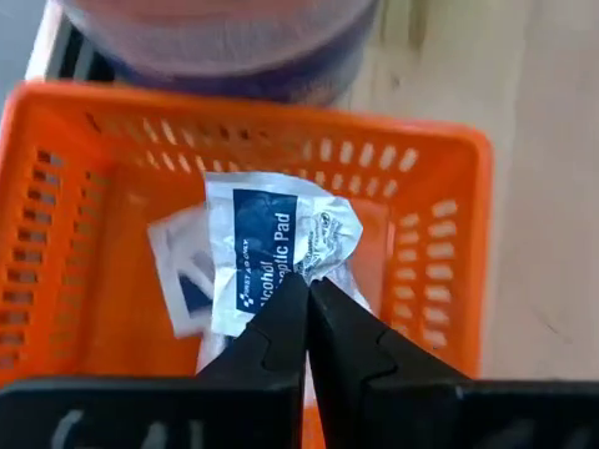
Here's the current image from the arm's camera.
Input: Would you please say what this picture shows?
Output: A black gripper is at a white and navy alcohol antiseptic pad packet, over an orange plastic basket.
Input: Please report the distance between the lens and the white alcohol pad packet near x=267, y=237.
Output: about 10.5cm
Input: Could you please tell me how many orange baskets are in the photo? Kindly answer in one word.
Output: One
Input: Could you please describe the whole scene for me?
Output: An orange plastic basket with slotted sides sits on a pale surface, holding white packets with navy labels. A black gripper reaches in from the bottom of the view, with its tips at a packet labelled as an alcohol antiseptic pad. Behind the basket is a blurry, rounded object with a dark lower edge.
